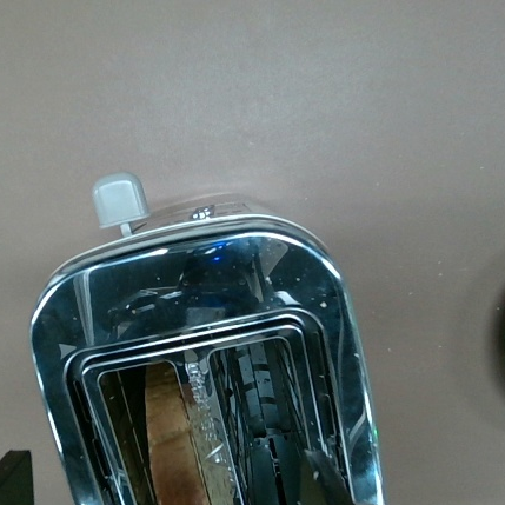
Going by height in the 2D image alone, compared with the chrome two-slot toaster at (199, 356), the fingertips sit lower.
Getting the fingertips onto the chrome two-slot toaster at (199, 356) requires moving 11 millimetres to the right, 28 millimetres up and 42 millimetres forward.
